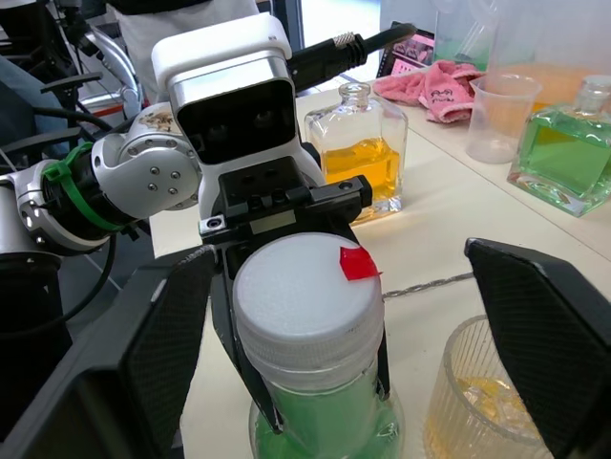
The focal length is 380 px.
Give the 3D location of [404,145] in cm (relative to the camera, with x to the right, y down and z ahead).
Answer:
(10.1, -8.0, 37.8)

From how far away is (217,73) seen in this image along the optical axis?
0.389ft

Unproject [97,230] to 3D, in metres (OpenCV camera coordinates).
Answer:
(-0.138, 0.003, 0.253)

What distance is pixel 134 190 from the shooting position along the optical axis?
0.758 ft

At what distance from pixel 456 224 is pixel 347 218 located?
0.934ft

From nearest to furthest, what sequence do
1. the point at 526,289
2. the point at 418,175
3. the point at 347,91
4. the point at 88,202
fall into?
the point at 526,289 → the point at 88,202 → the point at 347,91 → the point at 418,175

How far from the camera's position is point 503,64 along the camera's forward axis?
52.1cm

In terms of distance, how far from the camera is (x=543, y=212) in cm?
40.4

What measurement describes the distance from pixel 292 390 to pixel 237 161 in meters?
0.09

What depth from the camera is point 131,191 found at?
23.1cm

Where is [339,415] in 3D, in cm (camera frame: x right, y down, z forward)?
(1.0, 5.1, 10.2)

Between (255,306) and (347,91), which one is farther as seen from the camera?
(347,91)

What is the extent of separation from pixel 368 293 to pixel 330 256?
0.047 feet

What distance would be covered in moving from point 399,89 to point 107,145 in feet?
1.80

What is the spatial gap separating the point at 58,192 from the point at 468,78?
621 mm

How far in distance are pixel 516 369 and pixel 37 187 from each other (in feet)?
0.88

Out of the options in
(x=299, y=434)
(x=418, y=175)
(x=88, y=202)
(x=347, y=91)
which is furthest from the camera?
(x=418, y=175)

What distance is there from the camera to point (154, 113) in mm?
235

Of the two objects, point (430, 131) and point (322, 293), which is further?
point (430, 131)

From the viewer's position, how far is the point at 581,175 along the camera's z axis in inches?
14.83

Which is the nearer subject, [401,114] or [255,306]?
[255,306]

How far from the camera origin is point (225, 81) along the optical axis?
0.12 metres

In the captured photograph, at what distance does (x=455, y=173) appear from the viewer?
0.48m
